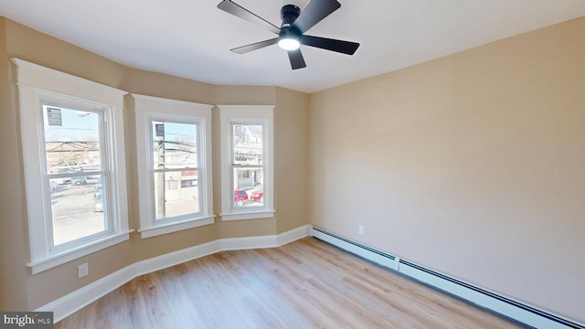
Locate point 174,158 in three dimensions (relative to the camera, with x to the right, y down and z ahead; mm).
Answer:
(-1585, -80, 3162)

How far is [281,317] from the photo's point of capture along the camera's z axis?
216 centimetres

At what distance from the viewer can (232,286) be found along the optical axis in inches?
104

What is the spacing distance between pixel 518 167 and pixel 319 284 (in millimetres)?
2234

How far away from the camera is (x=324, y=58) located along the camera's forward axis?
2.58m

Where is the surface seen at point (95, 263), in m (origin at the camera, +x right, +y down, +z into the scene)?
(-2.02, 1.02, 2.42)

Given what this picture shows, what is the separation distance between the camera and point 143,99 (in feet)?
9.27

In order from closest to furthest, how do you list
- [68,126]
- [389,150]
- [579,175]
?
[579,175] → [68,126] → [389,150]

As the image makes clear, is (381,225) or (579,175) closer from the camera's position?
(579,175)

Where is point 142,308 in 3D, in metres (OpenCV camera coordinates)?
(-1.44, 1.38, 2.26)

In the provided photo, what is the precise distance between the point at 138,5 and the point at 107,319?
2.60 metres

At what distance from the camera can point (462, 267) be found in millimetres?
2412

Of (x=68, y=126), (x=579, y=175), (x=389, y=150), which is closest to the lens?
(x=579, y=175)

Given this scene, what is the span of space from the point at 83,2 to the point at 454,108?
3.25 m

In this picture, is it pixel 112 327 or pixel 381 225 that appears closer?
pixel 112 327

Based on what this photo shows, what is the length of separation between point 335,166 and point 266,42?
232cm

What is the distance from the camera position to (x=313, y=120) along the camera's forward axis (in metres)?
4.02

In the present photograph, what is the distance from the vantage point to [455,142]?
2.45 metres

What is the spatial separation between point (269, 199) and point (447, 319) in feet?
8.19

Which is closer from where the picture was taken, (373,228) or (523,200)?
(523,200)

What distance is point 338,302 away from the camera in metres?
2.38

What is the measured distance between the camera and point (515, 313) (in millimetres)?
2078

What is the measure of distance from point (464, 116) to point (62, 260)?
405 cm
